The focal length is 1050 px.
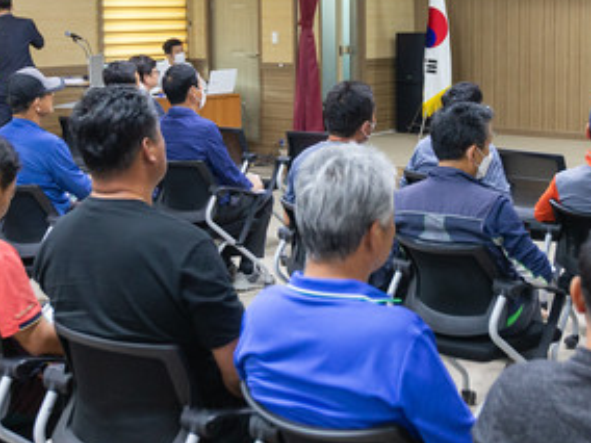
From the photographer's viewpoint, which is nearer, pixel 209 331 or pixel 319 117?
pixel 209 331

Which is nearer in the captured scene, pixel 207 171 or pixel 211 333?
pixel 211 333

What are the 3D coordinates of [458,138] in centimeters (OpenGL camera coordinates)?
(57, 29, -364)

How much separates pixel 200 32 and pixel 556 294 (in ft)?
27.7

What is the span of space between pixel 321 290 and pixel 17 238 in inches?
131

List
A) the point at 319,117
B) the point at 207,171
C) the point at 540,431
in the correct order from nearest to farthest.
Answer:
the point at 540,431 < the point at 207,171 < the point at 319,117

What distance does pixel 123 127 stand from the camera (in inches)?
105

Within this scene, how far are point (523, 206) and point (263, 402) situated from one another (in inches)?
131

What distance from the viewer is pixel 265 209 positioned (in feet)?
19.5

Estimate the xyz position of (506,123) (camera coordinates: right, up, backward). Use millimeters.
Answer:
(2391, 1106, -11789)

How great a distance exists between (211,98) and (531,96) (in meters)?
3.69

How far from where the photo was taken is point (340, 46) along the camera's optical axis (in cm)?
1159

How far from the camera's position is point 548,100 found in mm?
11365

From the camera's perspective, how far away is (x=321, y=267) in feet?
7.24

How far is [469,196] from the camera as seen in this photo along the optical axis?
11.9 feet

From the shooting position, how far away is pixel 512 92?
1165 centimetres

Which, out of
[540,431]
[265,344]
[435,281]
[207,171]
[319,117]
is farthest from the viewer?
[319,117]

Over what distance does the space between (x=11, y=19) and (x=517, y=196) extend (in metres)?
5.81

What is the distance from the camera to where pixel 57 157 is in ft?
16.5

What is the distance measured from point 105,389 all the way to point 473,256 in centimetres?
149

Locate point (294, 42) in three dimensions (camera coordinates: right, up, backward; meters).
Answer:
(-0.01, 1.87, -10.91)

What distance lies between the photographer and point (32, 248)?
5076mm

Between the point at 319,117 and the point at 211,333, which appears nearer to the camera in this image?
the point at 211,333
